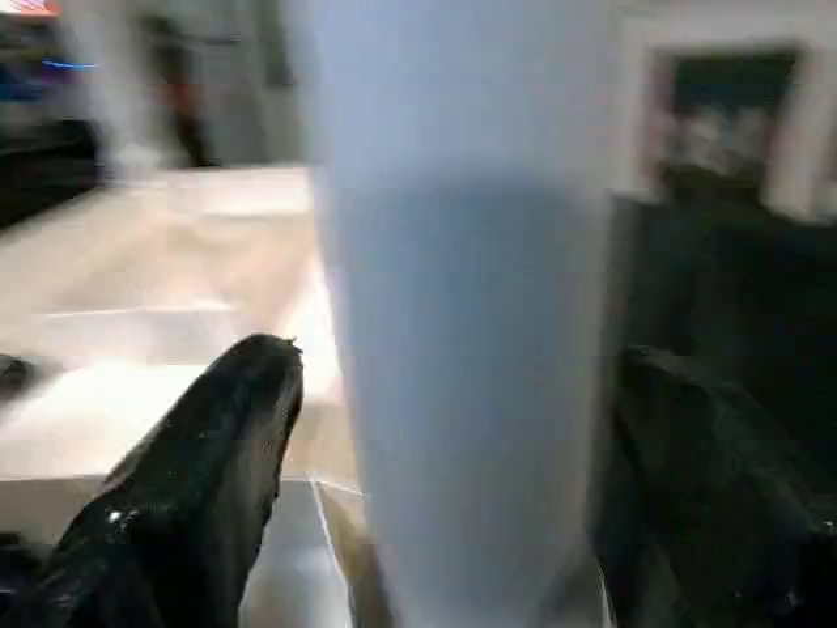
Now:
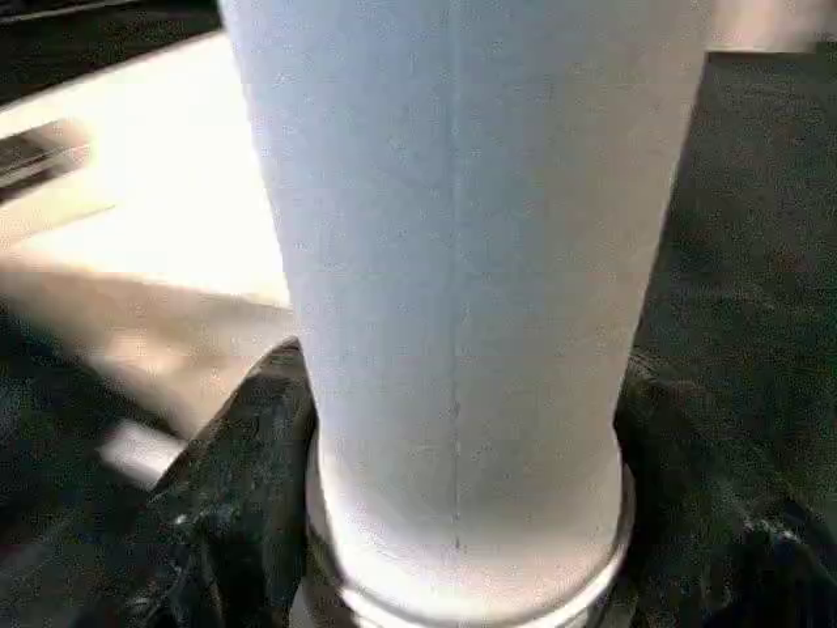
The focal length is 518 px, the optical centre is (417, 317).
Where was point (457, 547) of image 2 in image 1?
out of view
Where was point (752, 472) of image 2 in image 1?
on the gripper
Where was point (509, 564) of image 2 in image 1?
out of view
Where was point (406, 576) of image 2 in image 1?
out of view
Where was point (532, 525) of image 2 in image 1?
out of view
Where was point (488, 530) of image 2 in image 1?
out of view
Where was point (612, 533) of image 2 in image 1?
out of view
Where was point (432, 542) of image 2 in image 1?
out of view
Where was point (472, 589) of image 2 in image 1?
out of view
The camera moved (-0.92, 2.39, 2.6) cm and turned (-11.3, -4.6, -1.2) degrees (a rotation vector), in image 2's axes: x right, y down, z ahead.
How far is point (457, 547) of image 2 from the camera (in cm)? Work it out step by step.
Same point in image 1: out of view, so can't triangulate
Estimated depth ≈ 7.1 cm
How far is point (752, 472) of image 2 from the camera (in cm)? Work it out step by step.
Same point in image 1: it moves with the camera, so can't triangulate
Estimated depth ≈ 6.4 cm
